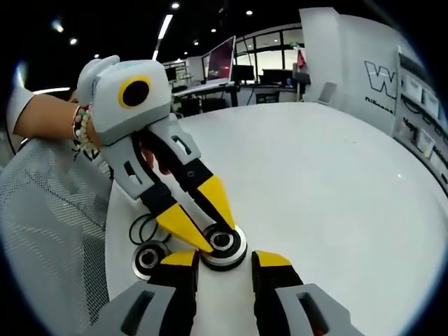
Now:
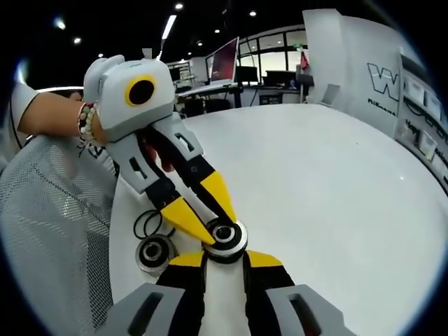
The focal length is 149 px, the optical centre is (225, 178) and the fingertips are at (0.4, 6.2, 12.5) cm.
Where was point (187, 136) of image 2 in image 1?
[185, 138]
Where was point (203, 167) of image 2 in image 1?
[200, 171]
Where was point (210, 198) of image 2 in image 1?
[207, 204]
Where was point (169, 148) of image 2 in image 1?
[166, 151]
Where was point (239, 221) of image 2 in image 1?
[237, 227]
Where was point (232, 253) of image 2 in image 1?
[231, 261]
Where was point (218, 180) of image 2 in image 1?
[216, 185]
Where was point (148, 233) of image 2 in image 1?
[144, 239]
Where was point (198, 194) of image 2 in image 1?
[195, 199]
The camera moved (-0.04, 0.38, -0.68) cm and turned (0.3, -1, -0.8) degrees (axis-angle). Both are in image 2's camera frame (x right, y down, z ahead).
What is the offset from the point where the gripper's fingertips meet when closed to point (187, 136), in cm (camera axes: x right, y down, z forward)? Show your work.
Same point in image 1: (185, 138)
Lens distortion: small
Corrected for the turn = (185, 138) rotated by (-0.3, 1, 0.8) degrees = (188, 138)
Shift in y = 138 - 136 = 2 px, too small to triangulate
Depth by eye ≈ 13.7 cm
Right of the camera ≈ -3.7 cm
Down from the camera ≈ -4.1 cm
Offset = (right, down, depth) - fingertips = (-3.7, -4.1, 13.7) - (0.4, 6.2, 12.5) = (-4.1, -10.3, 1.2) cm
Between the fingers? no
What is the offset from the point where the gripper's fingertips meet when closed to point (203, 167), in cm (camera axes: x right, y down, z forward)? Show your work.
Same point in image 1: (200, 171)
Lens distortion: small
Corrected for the turn = (200, 171) rotated by (-0.3, 1, 0.8) degrees = (203, 171)
Shift in y = 171 - 167 = 4 px, too small to triangulate
Depth by eye ≈ 13.3 cm
Right of the camera = (x - centre x) · depth / focal length = (203 - 225) · 13.3 / 149 = -2.0 cm
Down from the camera = (y - centre y) · depth / focal length = (167 - 178) · 13.3 / 149 = -1.0 cm
Offset = (right, down, depth) - fingertips = (-2.0, -1.0, 13.3) - (0.4, 6.2, 12.5) = (-2.4, -7.2, 0.8) cm
Between the fingers? no
